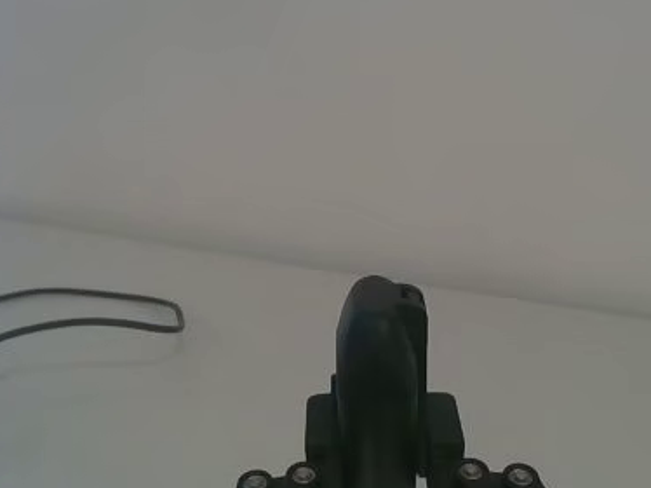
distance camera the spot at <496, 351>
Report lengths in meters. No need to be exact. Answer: 0.52m from the camera.
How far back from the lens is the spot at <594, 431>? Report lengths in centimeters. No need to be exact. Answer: Approximately 43cm.
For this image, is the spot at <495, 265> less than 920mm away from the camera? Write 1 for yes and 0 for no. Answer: 1
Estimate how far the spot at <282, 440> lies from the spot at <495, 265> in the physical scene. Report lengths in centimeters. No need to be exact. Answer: I'd say 29cm.
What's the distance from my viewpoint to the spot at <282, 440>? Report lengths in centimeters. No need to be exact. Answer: About 42cm.
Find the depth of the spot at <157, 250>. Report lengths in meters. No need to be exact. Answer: Roughly 0.70m from the viewpoint.
